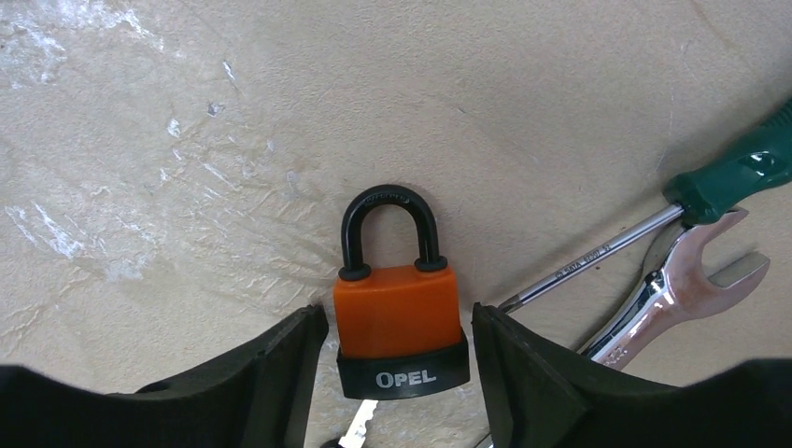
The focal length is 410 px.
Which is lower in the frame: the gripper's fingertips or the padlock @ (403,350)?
the padlock @ (403,350)

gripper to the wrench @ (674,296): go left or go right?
right

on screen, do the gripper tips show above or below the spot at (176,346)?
above

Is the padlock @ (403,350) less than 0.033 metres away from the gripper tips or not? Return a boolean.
true

